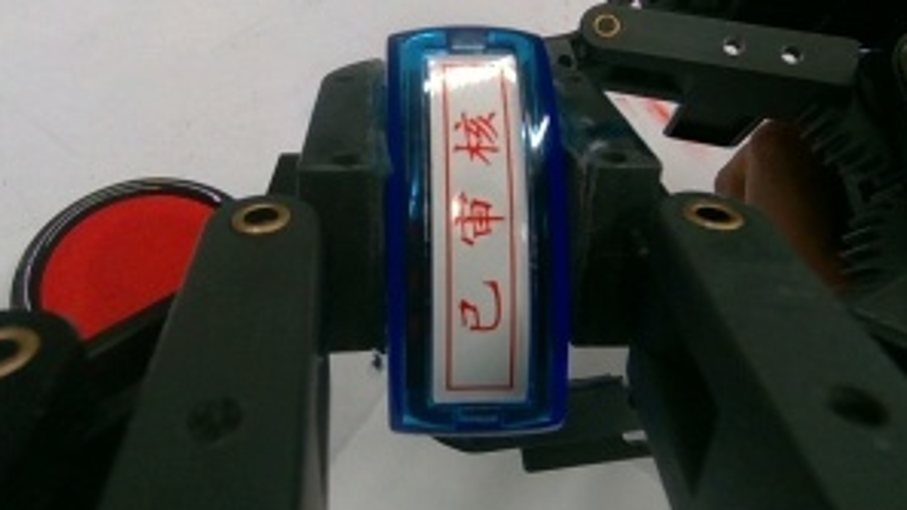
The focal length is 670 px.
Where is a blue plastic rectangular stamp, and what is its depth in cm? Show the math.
Position in the image: (477, 276)
Endpoints: (477, 29), (477, 432)
Span in pixels = 432 − 29 = 403 px
True span ≈ 5.7 cm
Depth = focal length × true span ÷ span in pixels = 670 × 5.7 ÷ 403 = 9.5 cm
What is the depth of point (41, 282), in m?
0.175
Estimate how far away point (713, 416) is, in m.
0.063
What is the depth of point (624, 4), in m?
0.136
